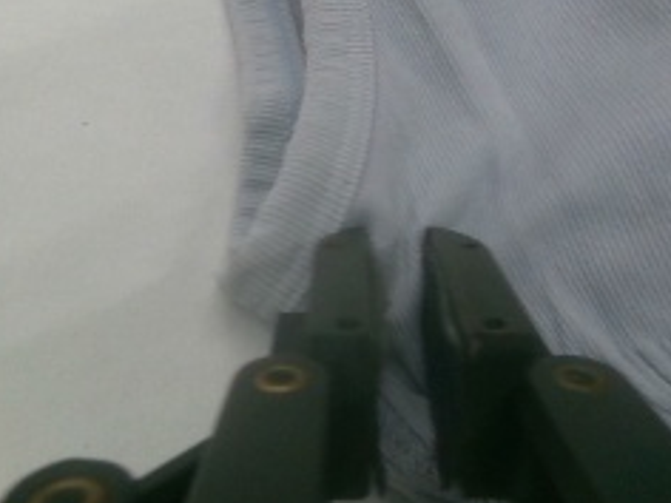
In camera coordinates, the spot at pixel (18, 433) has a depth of 10cm.
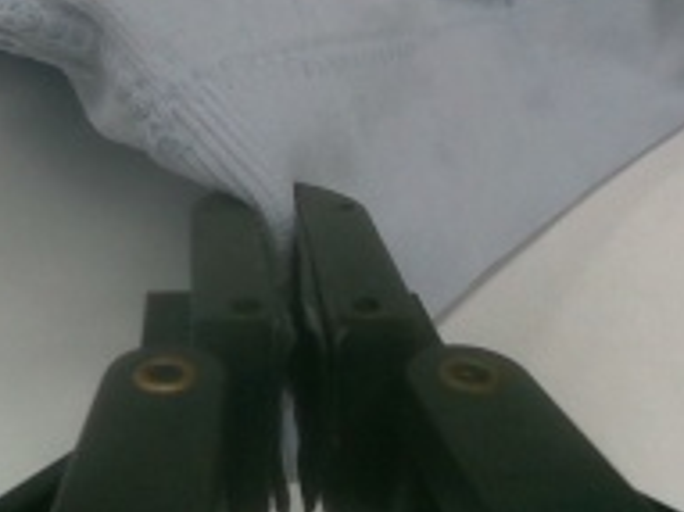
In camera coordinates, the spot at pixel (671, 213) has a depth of 26cm.
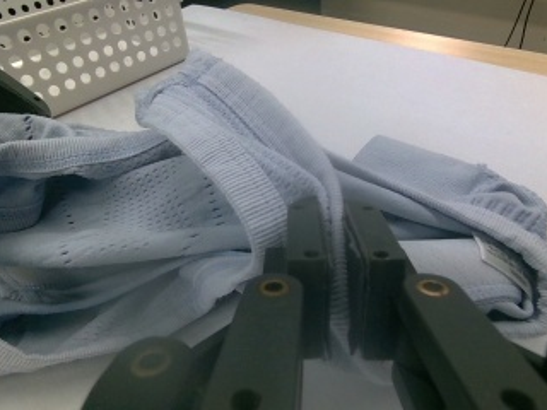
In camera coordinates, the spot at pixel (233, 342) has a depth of 6cm.
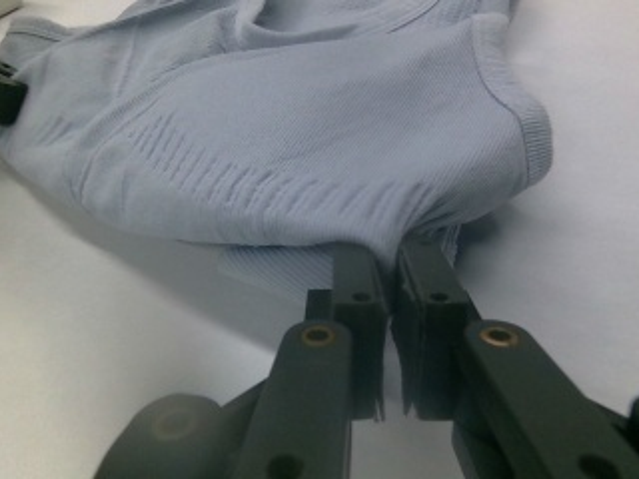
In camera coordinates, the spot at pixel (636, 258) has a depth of 14cm.
